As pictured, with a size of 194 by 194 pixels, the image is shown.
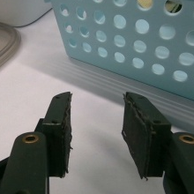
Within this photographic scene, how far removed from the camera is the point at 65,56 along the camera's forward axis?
0.618 ft

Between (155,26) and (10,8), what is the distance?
168mm

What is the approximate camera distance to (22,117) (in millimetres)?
147

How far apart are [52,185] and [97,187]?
0.090ft

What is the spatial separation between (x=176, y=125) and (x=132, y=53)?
0.058 metres

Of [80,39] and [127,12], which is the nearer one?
[127,12]

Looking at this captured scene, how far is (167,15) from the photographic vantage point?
4.16 inches

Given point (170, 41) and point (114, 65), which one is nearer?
point (170, 41)

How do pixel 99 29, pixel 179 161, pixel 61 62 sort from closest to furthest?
pixel 179 161
pixel 99 29
pixel 61 62

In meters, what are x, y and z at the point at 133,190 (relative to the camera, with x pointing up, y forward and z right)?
(-0.053, 0.111, 0.021)

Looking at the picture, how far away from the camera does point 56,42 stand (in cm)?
20.3

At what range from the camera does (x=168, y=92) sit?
0.151 metres

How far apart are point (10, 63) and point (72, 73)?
0.229 feet

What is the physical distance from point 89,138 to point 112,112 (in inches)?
1.05

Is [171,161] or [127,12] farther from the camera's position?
[127,12]

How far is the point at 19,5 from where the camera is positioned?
205 mm

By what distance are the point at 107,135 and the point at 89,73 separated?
0.062 metres

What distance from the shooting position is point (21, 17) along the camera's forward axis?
0.217m

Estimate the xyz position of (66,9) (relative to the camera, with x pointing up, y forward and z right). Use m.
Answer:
(0.064, 0.138, -0.022)

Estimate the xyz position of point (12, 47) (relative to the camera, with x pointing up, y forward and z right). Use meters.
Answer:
(0.053, 0.198, -0.090)

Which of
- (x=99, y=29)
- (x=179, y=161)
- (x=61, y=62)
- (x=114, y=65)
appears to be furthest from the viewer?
(x=61, y=62)

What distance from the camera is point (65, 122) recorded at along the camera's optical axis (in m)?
0.078

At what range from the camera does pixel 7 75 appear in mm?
177
